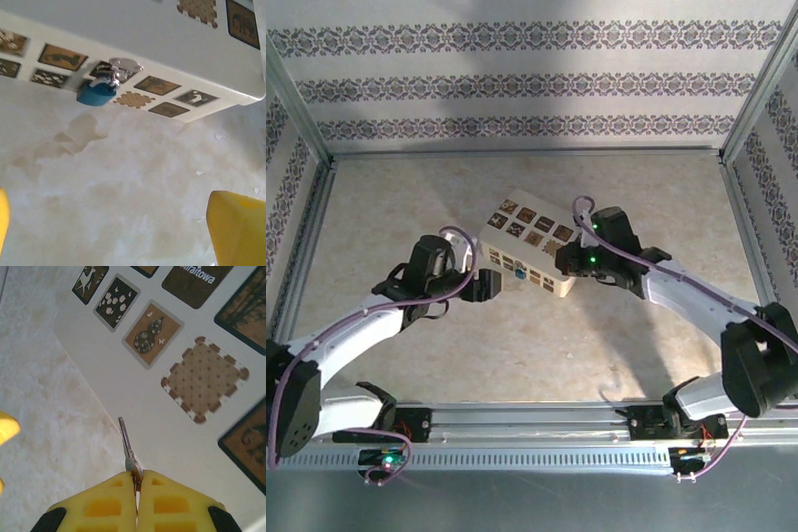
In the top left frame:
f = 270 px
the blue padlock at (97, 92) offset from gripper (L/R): Left: 0.8 cm.
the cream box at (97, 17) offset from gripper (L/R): Left: 0.6 cm.
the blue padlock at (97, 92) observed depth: 20.1 cm.
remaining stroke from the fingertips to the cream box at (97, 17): 9.1 cm.
